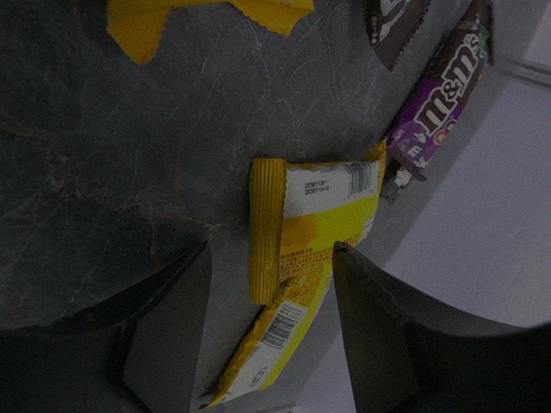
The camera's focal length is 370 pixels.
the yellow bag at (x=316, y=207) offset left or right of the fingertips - Right 0.8 inches
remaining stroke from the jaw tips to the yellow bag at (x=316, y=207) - 0.9 inches
